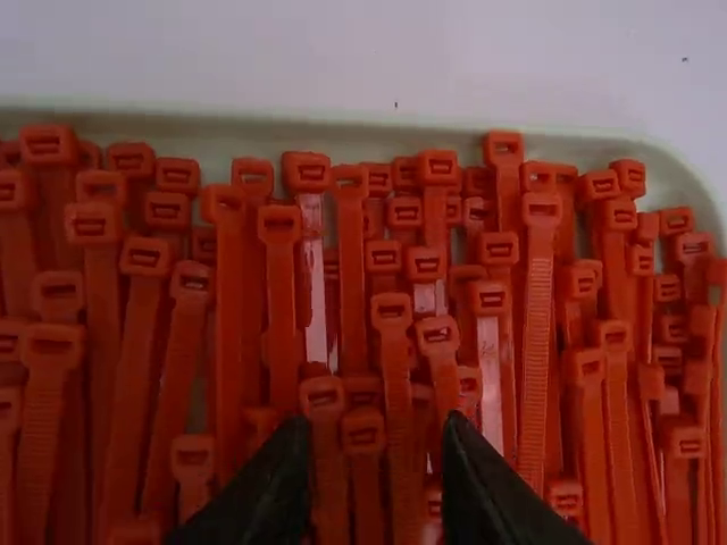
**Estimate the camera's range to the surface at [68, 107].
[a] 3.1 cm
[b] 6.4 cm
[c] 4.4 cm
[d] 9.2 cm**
d

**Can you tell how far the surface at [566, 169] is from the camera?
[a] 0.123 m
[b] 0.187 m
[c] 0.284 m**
a

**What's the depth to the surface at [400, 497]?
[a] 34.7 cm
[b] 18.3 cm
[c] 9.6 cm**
c

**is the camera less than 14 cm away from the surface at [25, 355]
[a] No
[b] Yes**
b

